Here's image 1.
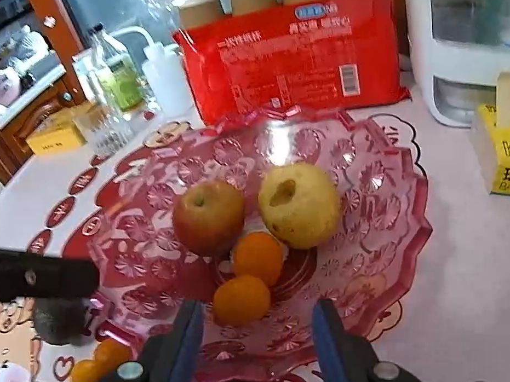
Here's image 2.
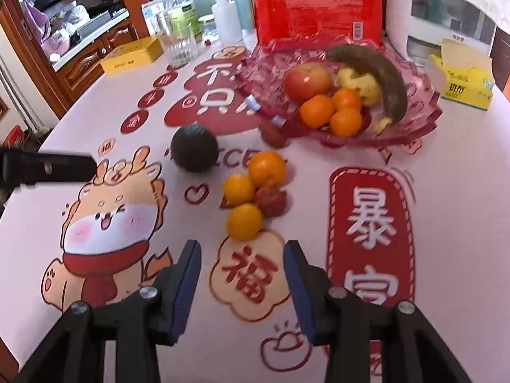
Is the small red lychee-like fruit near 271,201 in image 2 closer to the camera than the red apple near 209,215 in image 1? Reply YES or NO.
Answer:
YES
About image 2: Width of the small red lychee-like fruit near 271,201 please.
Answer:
3.4 centimeters
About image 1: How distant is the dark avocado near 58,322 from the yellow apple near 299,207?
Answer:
23.4 centimeters
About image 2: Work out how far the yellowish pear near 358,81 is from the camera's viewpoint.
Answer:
27.4 centimeters
